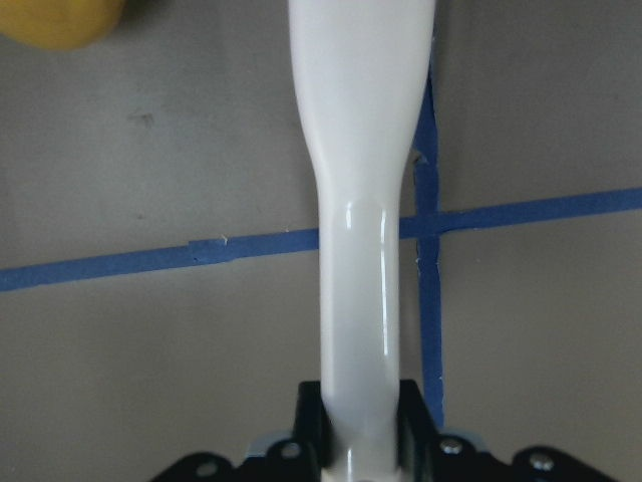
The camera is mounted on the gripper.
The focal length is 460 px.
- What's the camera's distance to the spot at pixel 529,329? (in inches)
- ~8.8 in
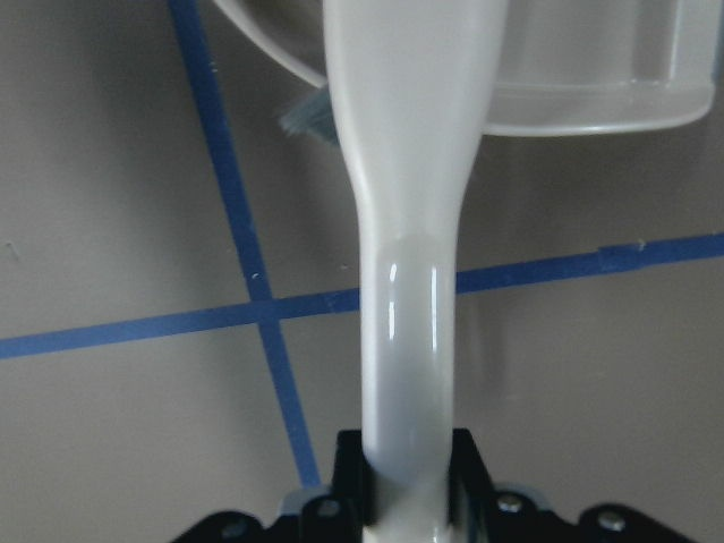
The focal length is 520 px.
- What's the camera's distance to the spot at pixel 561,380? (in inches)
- ~9.0 in
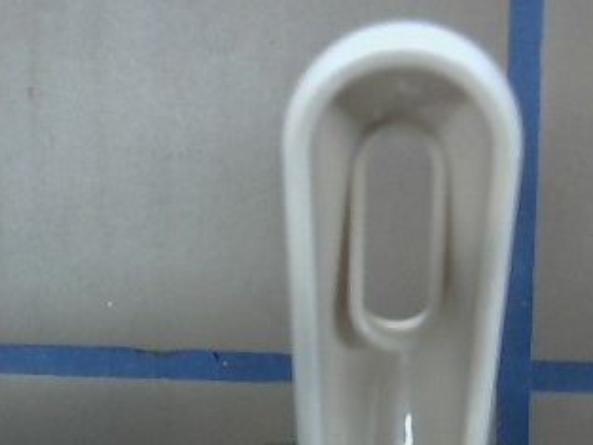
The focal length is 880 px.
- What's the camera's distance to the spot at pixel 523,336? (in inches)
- ~10.0 in
